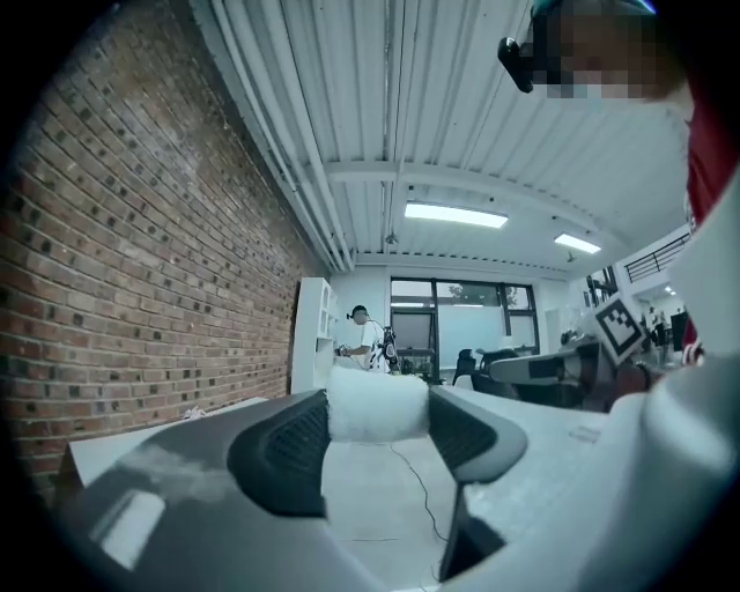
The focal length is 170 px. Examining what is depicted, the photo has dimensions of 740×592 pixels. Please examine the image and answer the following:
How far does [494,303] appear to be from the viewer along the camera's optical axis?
10.657ft

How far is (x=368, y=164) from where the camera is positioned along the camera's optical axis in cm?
142.3

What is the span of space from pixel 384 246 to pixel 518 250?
100.10 inches

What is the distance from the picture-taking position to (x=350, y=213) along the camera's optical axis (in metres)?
2.222

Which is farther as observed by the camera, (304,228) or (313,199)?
(304,228)

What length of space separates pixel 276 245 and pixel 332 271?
5.928ft

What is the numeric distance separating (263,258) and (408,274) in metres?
2.633

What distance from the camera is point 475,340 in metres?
3.068

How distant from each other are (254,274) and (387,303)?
2233mm

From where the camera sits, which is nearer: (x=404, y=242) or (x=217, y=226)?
(x=217, y=226)

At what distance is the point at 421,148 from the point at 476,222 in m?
0.960

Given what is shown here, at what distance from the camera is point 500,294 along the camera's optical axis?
3.269m

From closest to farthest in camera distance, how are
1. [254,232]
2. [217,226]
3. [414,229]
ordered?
[217,226]
[254,232]
[414,229]

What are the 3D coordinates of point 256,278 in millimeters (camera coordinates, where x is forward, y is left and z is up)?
(1174, 886, 153)

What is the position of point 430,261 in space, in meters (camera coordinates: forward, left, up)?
(3.132, -1.074, 0.681)

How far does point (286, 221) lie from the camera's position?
1.546 meters

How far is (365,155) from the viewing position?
4.567ft

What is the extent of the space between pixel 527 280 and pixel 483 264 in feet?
4.188

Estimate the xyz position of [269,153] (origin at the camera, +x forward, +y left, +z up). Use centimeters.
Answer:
(105.6, 84.3, 118.8)

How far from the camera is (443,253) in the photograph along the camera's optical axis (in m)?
3.097

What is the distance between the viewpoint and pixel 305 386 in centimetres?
156.1

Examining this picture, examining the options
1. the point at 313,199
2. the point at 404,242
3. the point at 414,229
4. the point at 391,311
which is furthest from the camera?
the point at 391,311

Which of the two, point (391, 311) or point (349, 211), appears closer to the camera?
point (349, 211)
